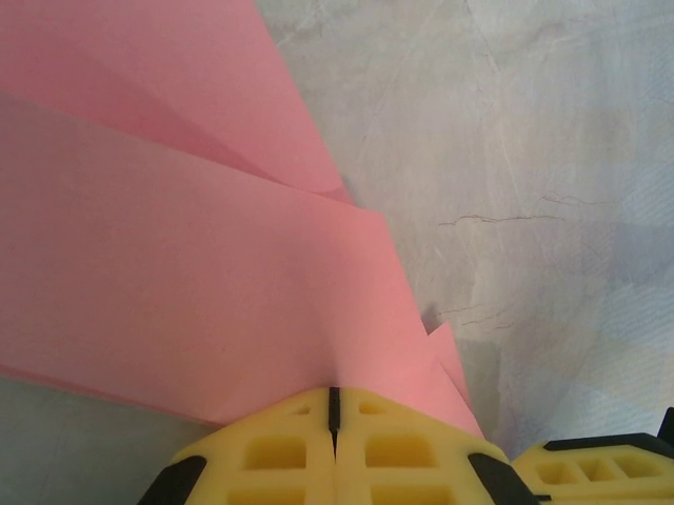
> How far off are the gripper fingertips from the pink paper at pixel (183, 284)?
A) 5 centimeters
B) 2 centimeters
A
